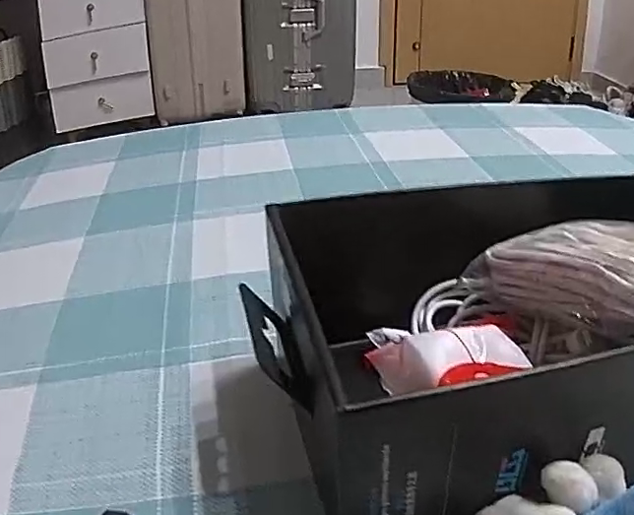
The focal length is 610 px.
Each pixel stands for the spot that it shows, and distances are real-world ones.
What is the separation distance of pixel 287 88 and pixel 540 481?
1.840 m

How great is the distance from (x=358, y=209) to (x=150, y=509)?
139mm

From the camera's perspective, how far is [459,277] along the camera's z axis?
0.264m

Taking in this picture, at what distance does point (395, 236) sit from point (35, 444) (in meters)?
0.174

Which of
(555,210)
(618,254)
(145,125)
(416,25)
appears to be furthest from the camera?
(416,25)

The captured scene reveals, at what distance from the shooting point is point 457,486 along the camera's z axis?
157 millimetres

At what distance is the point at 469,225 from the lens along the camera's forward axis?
0.834ft

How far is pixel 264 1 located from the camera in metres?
1.752

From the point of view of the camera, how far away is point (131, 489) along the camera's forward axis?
20.4 cm

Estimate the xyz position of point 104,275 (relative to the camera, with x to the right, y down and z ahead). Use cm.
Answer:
(-12.5, 0.8, 34.2)

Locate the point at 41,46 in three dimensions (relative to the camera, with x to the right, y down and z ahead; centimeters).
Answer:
(-89.6, -69.3, 172.7)

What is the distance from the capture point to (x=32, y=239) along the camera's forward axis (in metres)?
0.392

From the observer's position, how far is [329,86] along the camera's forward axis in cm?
191.5

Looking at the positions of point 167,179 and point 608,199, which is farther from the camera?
point 167,179

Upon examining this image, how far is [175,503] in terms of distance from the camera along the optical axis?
0.653 ft

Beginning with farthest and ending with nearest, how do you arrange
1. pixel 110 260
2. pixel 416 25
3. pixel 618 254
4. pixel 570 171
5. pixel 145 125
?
pixel 416 25
pixel 145 125
pixel 570 171
pixel 110 260
pixel 618 254

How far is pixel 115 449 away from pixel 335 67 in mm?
1806

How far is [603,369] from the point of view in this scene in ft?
0.487

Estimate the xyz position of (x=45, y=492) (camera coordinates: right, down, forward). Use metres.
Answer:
(-0.107, 0.085, 0.203)

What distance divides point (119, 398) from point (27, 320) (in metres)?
0.097

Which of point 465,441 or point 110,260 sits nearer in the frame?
point 465,441

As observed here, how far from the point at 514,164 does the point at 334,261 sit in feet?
0.929

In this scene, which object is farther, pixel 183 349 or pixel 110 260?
pixel 110 260
